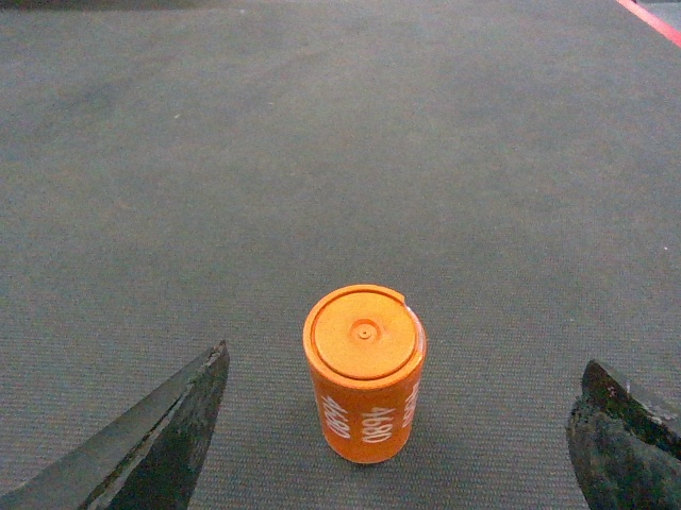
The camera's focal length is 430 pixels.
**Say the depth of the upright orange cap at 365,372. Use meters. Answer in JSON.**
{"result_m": 0.146}

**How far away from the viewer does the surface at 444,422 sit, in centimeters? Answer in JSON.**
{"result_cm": 21.4}

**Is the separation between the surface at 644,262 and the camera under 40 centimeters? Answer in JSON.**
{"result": true}

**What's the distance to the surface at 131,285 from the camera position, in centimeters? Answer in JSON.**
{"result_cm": 28.6}

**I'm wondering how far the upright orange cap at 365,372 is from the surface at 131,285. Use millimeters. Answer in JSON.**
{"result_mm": 207}

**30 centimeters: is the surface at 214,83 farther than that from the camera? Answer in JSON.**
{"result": true}

